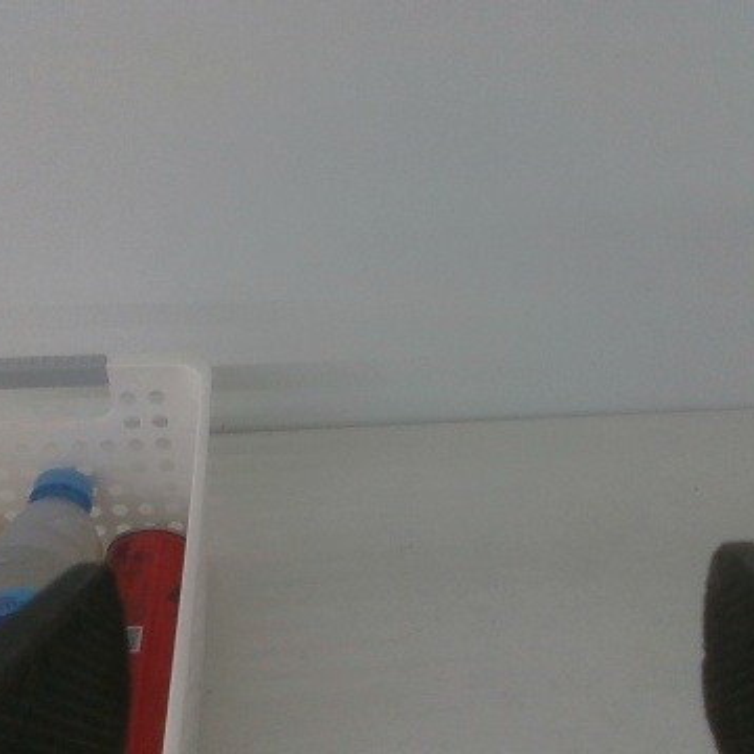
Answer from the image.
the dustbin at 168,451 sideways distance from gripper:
127 millimetres to the left
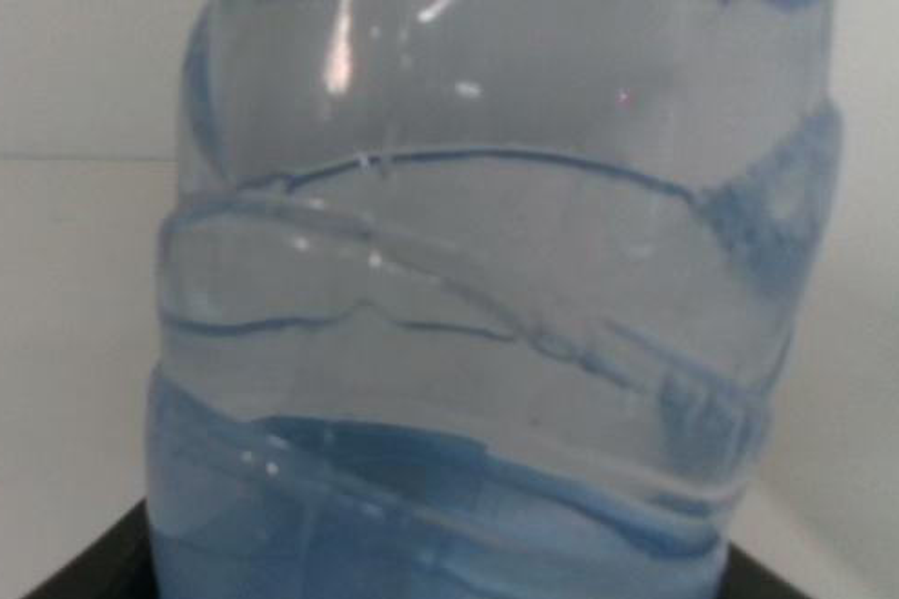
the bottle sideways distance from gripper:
32 millimetres to the right
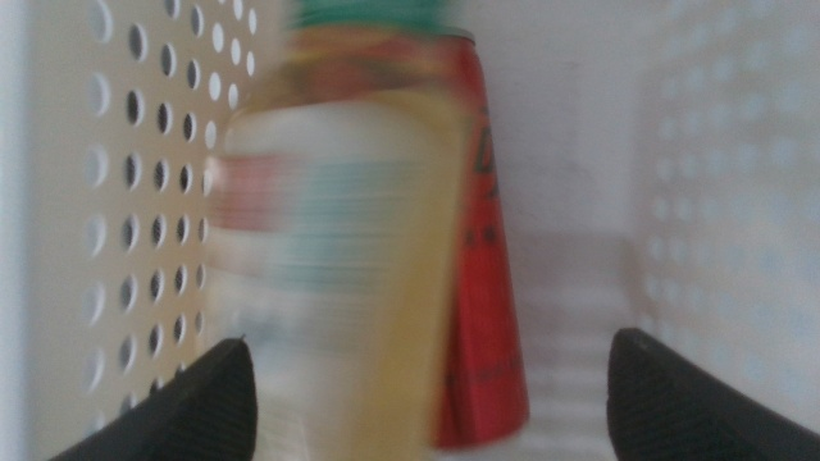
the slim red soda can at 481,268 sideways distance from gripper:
20 millimetres to the right
